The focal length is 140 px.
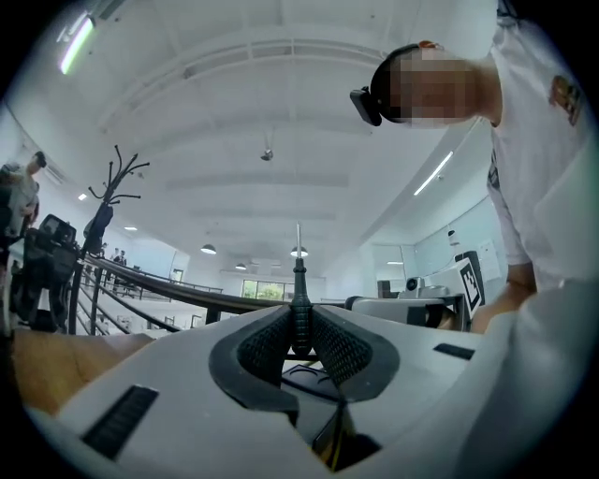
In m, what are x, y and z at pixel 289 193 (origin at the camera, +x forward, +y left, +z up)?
(3.568, 0.249, 1.253)

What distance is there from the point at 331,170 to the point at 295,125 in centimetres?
126.1

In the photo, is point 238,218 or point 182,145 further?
point 238,218

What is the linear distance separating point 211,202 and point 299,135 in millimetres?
3151

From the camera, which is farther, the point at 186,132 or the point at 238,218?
the point at 238,218

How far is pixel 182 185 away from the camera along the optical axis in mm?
3169

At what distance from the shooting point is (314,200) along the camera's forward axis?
376.0 cm

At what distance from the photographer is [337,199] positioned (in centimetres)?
369.6

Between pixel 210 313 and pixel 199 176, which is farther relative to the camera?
pixel 199 176

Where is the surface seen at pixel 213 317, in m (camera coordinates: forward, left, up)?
(0.585, 0.419, -0.376)

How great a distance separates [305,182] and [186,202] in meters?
3.78

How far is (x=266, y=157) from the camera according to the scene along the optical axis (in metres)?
1.94

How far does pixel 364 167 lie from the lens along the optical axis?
263.1 cm

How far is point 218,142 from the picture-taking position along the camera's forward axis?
2295 millimetres

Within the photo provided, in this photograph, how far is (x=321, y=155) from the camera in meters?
2.68

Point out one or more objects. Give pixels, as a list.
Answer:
- screwdriver [299,281]

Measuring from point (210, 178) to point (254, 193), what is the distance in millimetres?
1207

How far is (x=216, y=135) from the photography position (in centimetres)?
214.5
